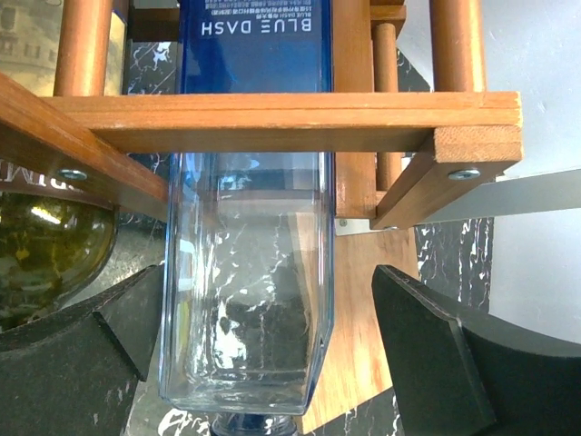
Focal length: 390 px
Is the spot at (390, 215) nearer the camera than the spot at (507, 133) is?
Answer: No.
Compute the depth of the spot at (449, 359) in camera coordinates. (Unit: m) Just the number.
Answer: 0.085
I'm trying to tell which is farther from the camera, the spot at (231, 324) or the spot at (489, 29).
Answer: spot at (489, 29)
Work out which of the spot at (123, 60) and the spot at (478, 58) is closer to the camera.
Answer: spot at (478, 58)
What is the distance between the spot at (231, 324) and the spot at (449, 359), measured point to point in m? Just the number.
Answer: 0.073
